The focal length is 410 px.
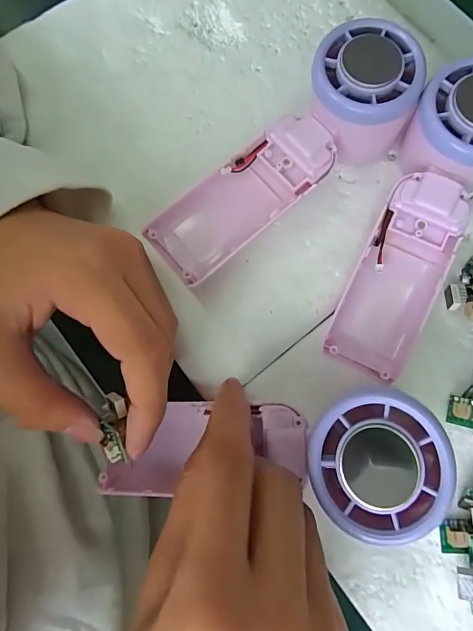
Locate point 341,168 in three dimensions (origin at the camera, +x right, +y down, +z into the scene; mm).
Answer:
(65, -91, 230)

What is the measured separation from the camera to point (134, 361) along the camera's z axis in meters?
0.171

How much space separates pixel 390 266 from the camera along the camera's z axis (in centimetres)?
21.0

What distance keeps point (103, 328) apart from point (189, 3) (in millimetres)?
229

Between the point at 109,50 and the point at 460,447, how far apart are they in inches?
12.34

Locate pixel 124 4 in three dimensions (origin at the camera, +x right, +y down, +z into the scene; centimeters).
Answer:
(-7.2, -20.9, 25.8)

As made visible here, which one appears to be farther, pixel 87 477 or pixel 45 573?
pixel 87 477

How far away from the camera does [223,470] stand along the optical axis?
0.512 ft

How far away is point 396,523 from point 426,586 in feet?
0.260

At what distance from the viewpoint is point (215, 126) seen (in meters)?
0.247

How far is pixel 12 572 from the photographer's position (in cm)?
28.8

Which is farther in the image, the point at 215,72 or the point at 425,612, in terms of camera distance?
the point at 215,72

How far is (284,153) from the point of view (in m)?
0.210

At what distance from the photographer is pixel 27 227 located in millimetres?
185

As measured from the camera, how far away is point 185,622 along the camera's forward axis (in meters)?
0.130

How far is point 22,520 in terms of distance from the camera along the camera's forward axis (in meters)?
0.296

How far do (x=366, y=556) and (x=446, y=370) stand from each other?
0.325 ft

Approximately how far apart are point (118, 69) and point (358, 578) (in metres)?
0.316

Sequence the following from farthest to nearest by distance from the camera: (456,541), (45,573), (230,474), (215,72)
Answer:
(45,573) → (215,72) → (456,541) → (230,474)

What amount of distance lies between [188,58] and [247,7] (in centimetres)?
5.5

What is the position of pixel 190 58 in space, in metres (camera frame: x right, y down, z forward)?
(-0.028, -0.169, 0.251)

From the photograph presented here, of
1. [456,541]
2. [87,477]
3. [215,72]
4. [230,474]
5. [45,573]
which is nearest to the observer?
[230,474]
